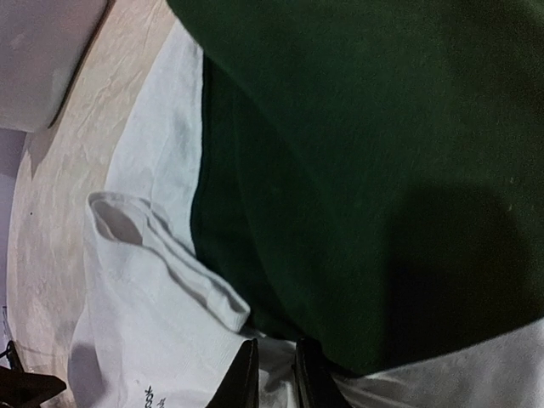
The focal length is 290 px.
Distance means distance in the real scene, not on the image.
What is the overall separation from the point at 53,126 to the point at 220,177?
0.338 metres

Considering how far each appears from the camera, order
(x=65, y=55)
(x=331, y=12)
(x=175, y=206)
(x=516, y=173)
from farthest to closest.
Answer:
(x=65, y=55), (x=175, y=206), (x=331, y=12), (x=516, y=173)

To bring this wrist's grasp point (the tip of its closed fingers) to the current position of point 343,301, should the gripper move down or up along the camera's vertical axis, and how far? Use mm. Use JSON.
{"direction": "up", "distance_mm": 21}

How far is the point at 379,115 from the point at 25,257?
47.7 centimetres

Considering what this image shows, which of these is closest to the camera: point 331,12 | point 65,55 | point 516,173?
point 516,173

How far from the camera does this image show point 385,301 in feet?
0.271

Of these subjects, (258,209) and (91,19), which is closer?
(258,209)

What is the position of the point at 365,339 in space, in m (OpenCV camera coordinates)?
(0.030, 0.044, 0.083)

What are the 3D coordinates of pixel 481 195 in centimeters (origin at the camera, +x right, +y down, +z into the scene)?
(6.4, -0.2, 7.4)

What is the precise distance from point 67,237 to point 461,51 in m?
0.310

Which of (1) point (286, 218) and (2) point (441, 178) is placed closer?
(2) point (441, 178)

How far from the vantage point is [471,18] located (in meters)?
0.076

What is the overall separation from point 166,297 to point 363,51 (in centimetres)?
12.9

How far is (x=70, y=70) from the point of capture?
27.3 cm

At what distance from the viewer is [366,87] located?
9.4cm

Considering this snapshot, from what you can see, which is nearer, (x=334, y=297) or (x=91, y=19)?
(x=334, y=297)

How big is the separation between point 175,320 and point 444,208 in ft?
0.370

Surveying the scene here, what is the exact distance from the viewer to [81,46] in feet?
0.886

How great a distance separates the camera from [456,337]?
72 millimetres

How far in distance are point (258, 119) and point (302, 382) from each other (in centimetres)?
9.8

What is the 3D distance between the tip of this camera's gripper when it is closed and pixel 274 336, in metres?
0.006

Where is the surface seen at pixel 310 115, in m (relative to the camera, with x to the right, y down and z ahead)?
(0.014, -0.032, 0.103)

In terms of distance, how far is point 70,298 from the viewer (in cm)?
21.2

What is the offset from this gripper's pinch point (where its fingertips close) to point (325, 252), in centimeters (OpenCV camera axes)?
(1.6, -3.7, 0.0)

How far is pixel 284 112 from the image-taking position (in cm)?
10.9

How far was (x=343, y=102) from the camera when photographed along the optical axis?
97 millimetres

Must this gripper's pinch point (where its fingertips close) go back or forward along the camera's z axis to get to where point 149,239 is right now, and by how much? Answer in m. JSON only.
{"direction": "forward", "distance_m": 0.035}
